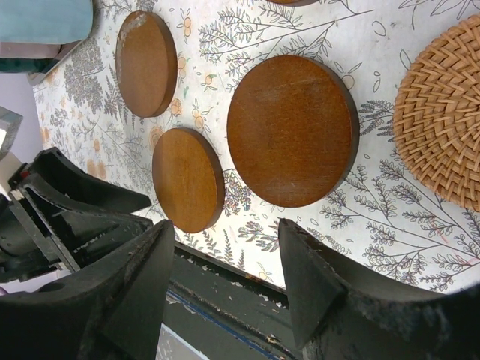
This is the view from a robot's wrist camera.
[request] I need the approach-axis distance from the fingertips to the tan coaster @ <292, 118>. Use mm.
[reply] About 98 mm.
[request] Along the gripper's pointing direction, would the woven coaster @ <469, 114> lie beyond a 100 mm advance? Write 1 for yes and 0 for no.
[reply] 0
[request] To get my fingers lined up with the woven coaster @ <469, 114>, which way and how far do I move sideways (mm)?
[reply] Just about 119 mm right.
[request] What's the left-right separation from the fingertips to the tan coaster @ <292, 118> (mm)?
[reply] Looks like 45 mm right.
